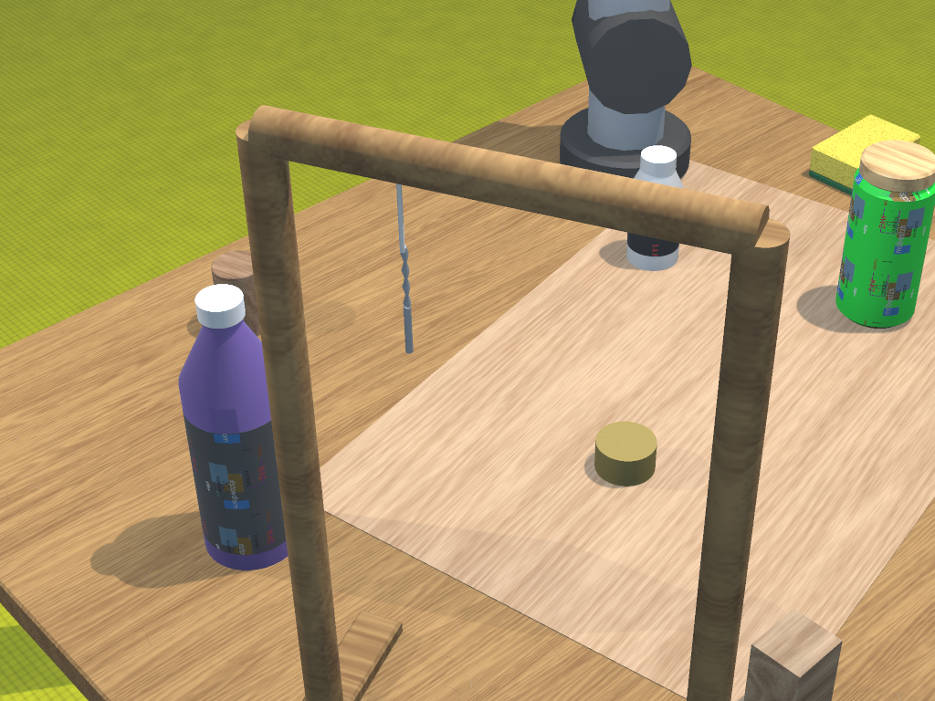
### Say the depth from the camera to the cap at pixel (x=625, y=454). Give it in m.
1.12

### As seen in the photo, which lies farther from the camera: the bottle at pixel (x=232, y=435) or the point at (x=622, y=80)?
point at (x=622, y=80)

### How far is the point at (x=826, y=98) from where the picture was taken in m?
3.44

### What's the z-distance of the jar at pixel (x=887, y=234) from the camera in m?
1.22

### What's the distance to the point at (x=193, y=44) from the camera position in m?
3.72

